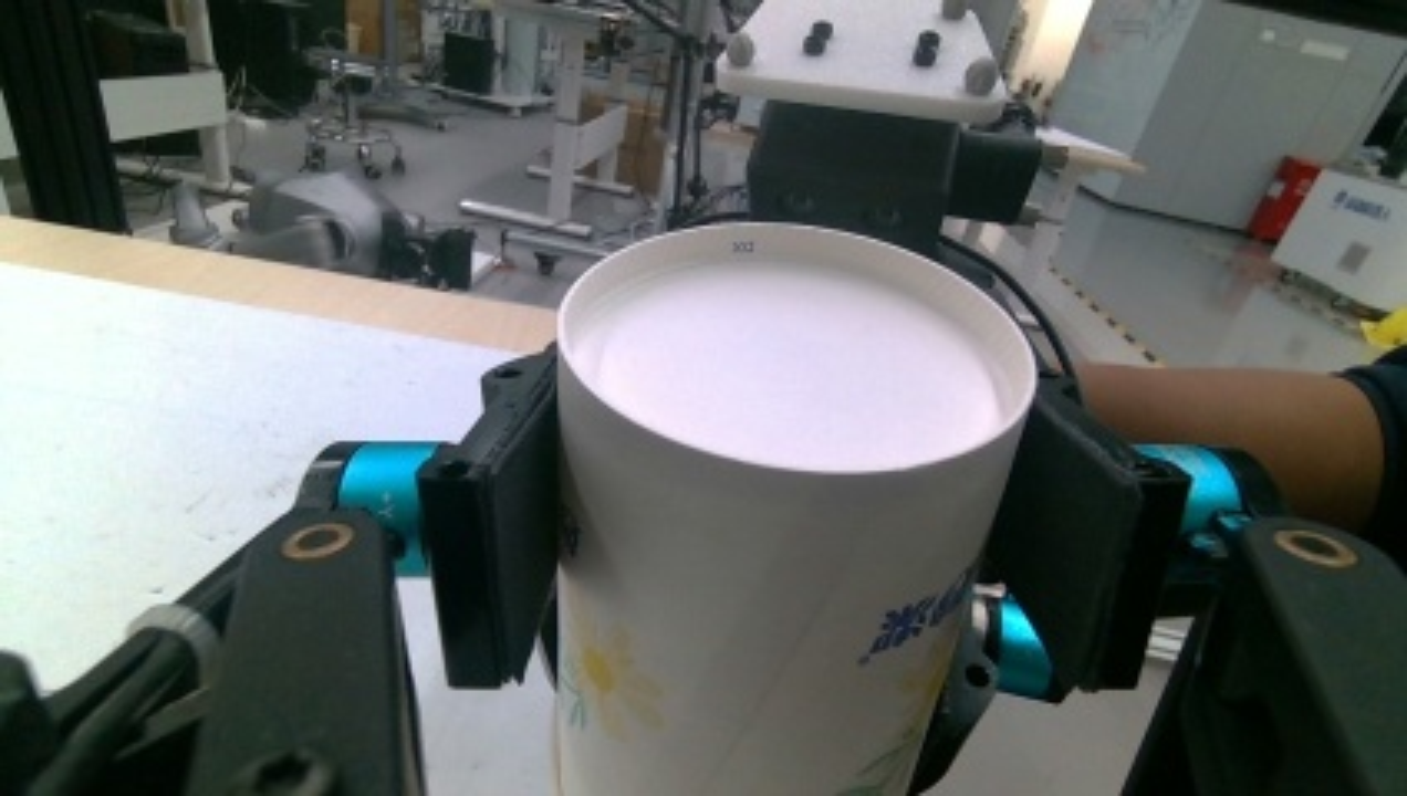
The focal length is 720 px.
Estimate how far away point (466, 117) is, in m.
4.178
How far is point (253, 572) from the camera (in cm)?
6.1
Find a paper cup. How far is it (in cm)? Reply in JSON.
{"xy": [798, 376], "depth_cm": 8.6}
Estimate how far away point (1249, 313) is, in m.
3.294
